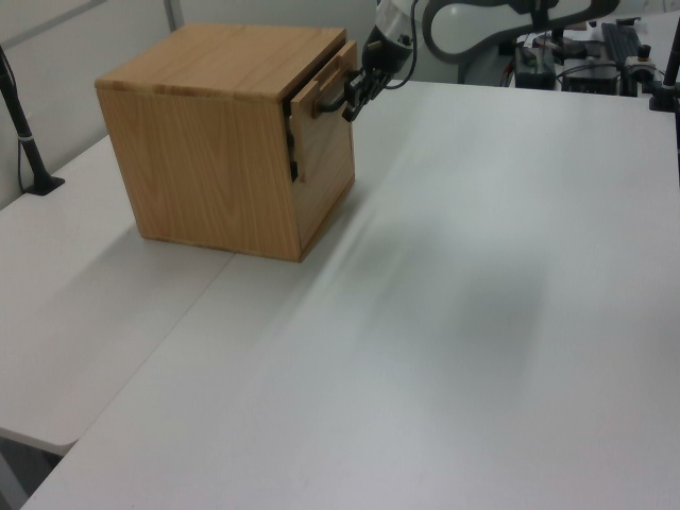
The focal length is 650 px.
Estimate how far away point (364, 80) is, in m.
1.085
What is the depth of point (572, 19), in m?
0.853
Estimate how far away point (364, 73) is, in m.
1.084
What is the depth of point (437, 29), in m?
0.900
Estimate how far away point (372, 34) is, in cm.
105.8
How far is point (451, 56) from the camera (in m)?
0.919
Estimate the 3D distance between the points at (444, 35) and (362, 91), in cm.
25.2
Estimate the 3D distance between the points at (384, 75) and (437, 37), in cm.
22.1
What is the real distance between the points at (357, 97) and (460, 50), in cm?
24.4
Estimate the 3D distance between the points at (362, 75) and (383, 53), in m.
0.053
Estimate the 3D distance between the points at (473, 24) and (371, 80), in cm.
25.2
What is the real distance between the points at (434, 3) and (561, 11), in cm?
17.2
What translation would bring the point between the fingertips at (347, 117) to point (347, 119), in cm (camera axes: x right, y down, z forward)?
0.0, 0.6, -1.0
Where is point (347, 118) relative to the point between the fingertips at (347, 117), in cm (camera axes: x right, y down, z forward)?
0.0, 0.6, -1.7
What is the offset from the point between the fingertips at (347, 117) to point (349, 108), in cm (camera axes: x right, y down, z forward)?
0.2, -0.9, -2.9
